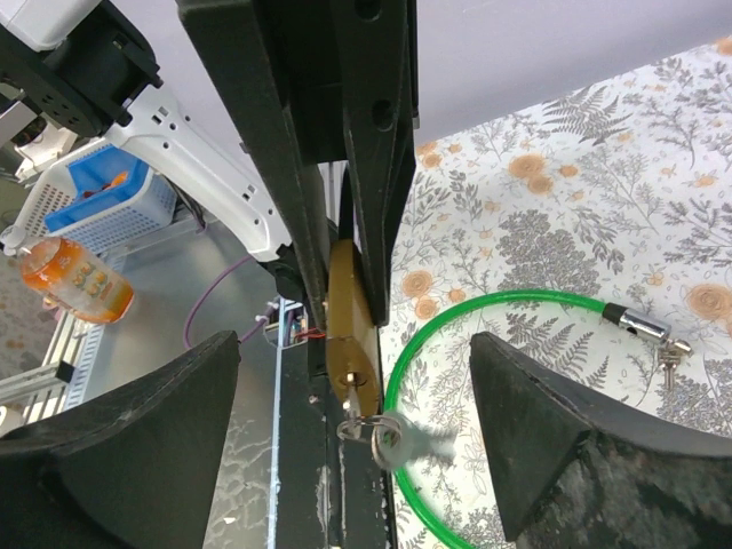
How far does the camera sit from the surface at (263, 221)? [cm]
49.5 cm

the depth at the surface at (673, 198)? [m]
0.553 m

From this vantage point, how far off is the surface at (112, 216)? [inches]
33.3 in

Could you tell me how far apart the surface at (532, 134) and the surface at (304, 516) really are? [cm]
56.6 cm

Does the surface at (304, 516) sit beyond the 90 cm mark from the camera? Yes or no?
No

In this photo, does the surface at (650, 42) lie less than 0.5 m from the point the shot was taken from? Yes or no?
No

